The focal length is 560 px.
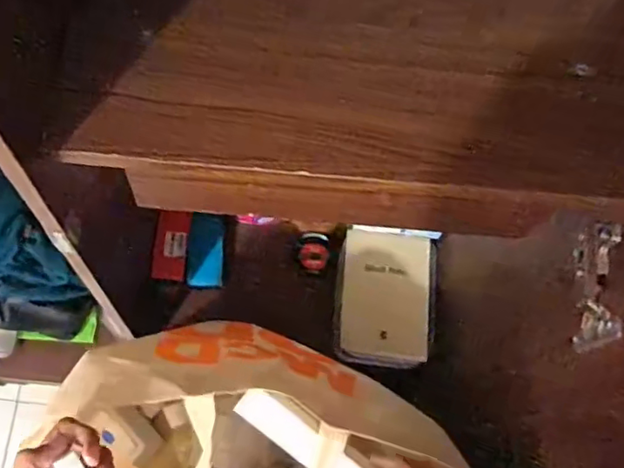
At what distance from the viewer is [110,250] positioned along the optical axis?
72.3 cm

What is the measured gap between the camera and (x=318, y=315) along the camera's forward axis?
77.3 cm

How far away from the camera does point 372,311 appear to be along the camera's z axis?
70.9 cm

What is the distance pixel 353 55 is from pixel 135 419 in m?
0.443

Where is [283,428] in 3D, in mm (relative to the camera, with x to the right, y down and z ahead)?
(-22, 149, 421)

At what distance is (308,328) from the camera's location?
0.770 metres

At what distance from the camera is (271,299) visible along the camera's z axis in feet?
2.567

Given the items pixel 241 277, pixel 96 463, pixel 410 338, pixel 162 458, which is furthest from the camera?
pixel 241 277

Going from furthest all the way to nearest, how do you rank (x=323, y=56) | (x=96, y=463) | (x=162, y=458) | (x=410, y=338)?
(x=410, y=338)
(x=162, y=458)
(x=323, y=56)
(x=96, y=463)

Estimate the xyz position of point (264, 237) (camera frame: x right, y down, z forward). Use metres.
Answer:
(-0.068, 0.005, 0.791)

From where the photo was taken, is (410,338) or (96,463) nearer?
(96,463)

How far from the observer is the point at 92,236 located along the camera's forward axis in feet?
2.323

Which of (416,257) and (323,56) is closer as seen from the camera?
(323,56)

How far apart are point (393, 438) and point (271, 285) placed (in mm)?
360

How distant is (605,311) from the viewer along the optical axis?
0.404 meters

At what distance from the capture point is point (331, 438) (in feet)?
1.377

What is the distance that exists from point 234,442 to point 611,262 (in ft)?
1.285

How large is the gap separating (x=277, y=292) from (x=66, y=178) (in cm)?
31.5

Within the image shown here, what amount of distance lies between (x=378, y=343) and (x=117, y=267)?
35.4 centimetres

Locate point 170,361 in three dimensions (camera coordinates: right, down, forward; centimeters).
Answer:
(-11.9, 10.7, 45.7)

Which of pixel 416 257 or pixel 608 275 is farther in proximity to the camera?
pixel 416 257

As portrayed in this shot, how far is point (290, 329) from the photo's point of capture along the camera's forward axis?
77.4cm

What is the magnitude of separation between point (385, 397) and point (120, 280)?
0.397 m
